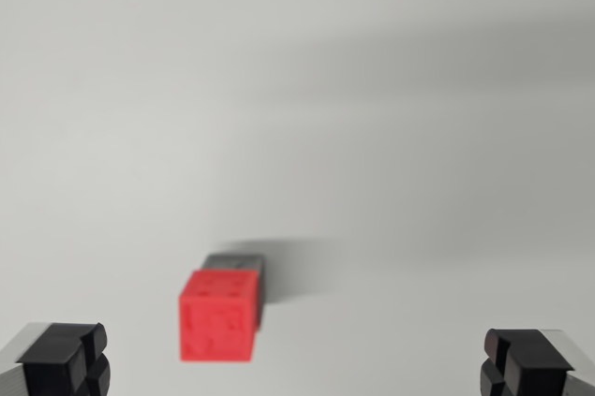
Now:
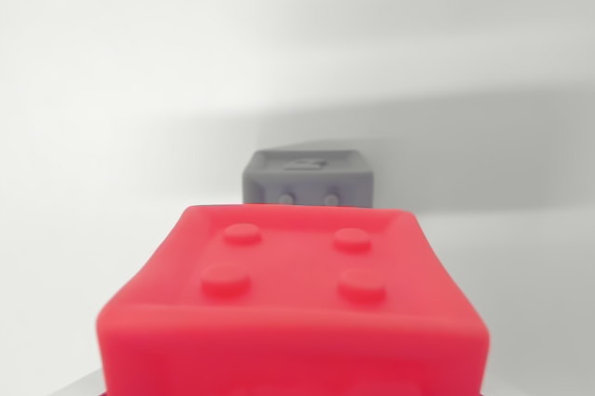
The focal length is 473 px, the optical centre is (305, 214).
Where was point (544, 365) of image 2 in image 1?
[376, 371]
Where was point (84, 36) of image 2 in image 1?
[116, 199]
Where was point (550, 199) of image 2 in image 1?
[367, 279]
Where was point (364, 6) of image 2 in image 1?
[261, 184]
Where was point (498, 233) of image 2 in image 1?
[341, 297]
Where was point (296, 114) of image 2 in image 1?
[228, 236]
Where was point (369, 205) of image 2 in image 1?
[258, 290]
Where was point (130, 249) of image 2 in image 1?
[138, 307]
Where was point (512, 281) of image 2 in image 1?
[352, 323]
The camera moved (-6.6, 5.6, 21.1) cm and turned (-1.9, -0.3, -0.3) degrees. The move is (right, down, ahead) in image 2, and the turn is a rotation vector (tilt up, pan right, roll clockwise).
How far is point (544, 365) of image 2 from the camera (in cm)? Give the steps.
Same point in image 1: (376, 371)
Lens distortion: small
With the camera's turn undone = (376, 371) rotated by (1.9, 0.3, 0.3) degrees = (377, 354)
Disparity in x = 377 - 544 = -167 px
Pixels from centre = 377 - 305 = 72 px
Depth = (focal length * move right - pixels from centre * move ahead) / disparity = (473 * (-6.6) - 72 * 21.1) / (-167) = (-3121.8 - 1519.2) / (-167) = -4641 / (-167) = 27.8 cm
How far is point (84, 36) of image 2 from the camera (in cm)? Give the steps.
Same point in image 1: (116, 199)
Lens distortion: small
With the camera's turn undone = (116, 199) rotated by (1.9, 0.3, 0.3) degrees = (119, 182)
Disparity in y = 182 - 36 = 146 px
Pixels from centre = 182 - 214 = -32 px
Depth = (focal length * move down - pixels from centre * move ahead) / disparity = (473 * 5.6 - (-32) * 21.1) / 146 = (2648.8 - (-675.2)) / 146 = 3324 / 146 = 22.8 cm
